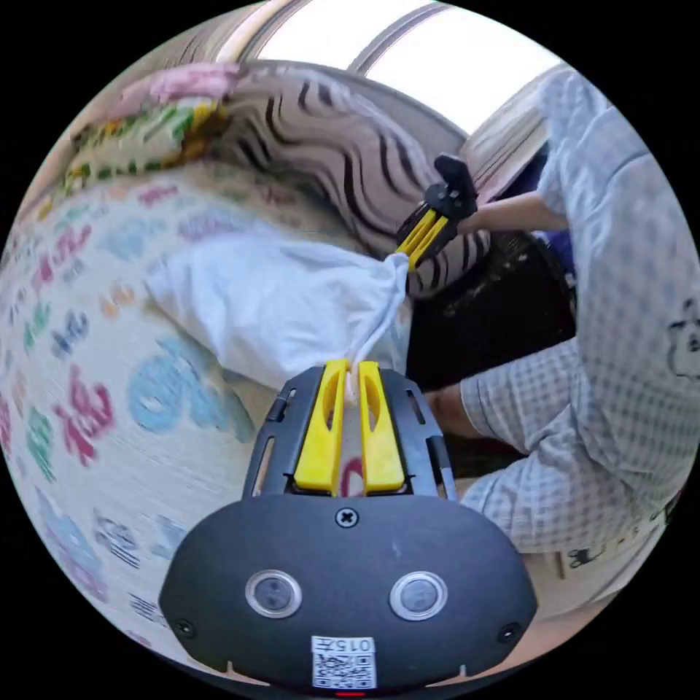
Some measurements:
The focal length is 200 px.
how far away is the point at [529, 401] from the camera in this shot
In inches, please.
12.3 inches
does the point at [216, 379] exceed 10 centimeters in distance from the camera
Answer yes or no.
yes
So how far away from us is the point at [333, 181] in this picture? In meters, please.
0.414 meters
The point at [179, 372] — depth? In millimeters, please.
195 millimeters
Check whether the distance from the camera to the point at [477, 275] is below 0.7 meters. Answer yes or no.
yes
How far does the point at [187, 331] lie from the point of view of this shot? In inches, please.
8.6 inches
